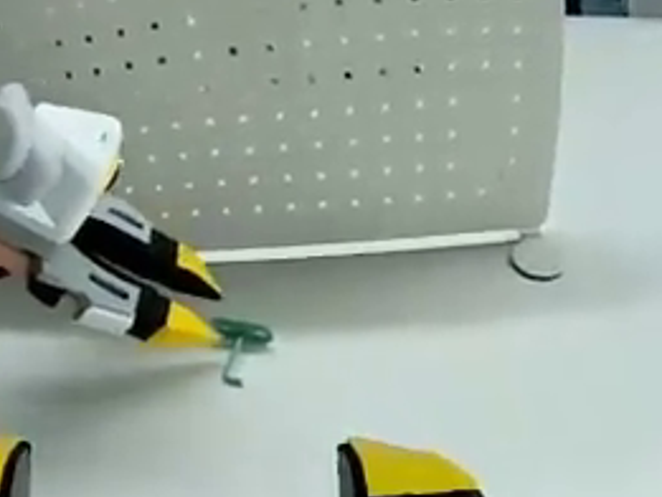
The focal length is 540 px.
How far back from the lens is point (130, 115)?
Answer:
~37.0cm.
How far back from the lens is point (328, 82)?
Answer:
~36.4cm.
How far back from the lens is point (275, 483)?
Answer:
~27.9cm.
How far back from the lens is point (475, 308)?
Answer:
~38.8cm.
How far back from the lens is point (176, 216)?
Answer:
~42.5cm.
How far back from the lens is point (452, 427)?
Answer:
~30.6cm.
